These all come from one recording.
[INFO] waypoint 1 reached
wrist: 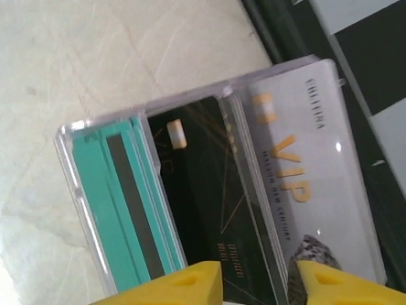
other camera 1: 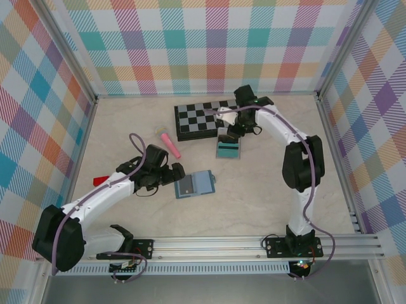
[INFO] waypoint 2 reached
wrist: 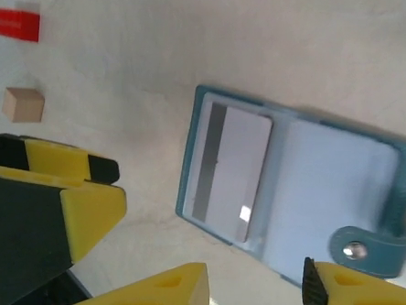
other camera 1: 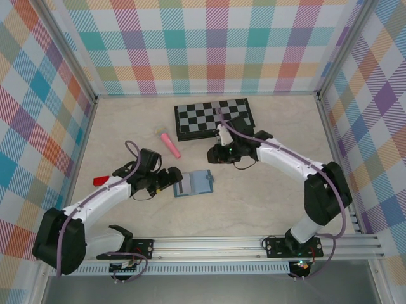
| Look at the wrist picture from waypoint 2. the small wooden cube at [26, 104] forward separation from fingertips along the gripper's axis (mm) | 306 |
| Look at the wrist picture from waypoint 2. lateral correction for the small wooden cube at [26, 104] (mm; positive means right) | -254 |
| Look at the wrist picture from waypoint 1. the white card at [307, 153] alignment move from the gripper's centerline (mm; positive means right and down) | 19, -10 |
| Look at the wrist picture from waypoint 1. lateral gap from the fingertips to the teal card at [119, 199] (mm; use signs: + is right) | -55 |
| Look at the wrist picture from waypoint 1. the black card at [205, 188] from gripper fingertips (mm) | 58 |
